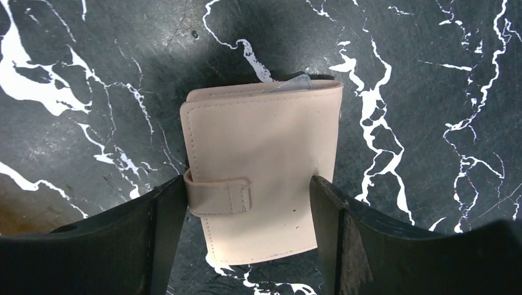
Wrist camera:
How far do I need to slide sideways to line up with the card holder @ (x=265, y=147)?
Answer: Right: 1.0 cm.
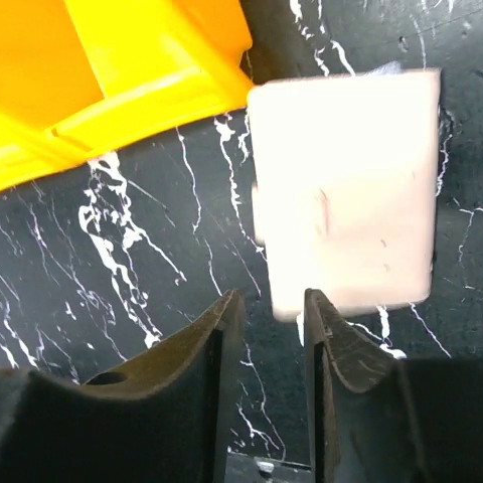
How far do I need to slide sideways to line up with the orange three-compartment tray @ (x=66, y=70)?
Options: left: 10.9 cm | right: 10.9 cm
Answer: left: 10.9 cm
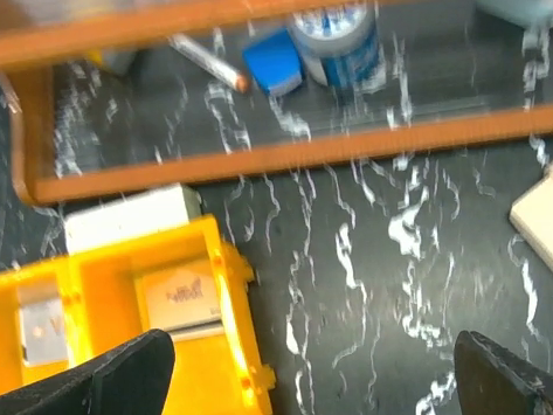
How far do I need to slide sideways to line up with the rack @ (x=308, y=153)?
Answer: Left: 1.2 cm.
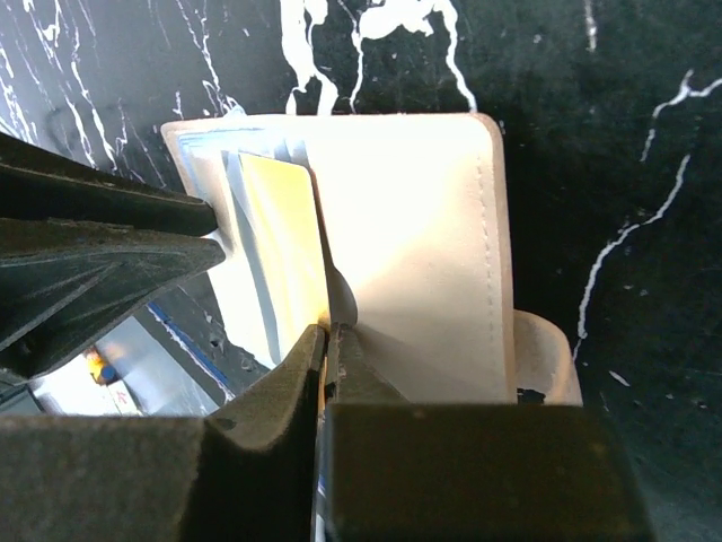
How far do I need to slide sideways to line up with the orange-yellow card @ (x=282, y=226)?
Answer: Left: 1.3 cm.
